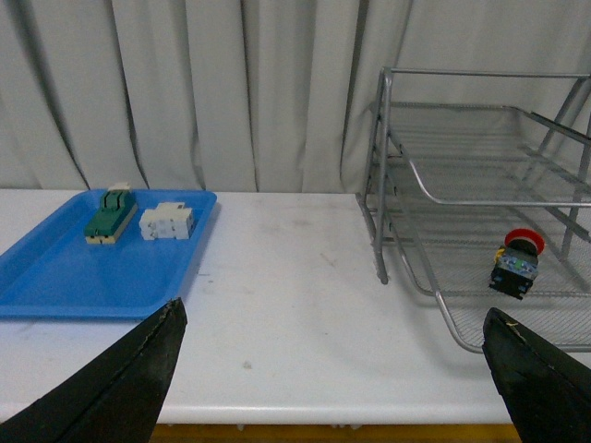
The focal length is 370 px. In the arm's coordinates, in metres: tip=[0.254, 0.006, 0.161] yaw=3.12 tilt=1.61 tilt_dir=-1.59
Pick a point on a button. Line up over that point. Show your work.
Button: pixel (518, 262)
Going straight down, the gripper lands: below the picture
Error right in the picture ≈ 0.217 m
Error up in the picture ≈ 0.224 m
Picture right, in the arm's axes = (cos(yaw), sin(yaw)) = (cos(3.12), sin(3.12)) = (-1.000, 0.022)
Picture up, in the arm's axes = (-sin(yaw), cos(yaw)) = (-0.022, -1.000)
Move = error right × picture right + error up × picture up = 0.217 × (-1.000, 0.022) + 0.224 × (-0.022, -1.000) = (-0.222, -0.219) m
New position = tip + move = (0.254, 0.006) + (-0.222, -0.219) = (0.032, -0.213) m
Distance to move = √((-0.222)² + (-0.219)²) = 0.312 m
Lined up before moving (within 0.02 m)? 0.312 ≥ 0.02, so no
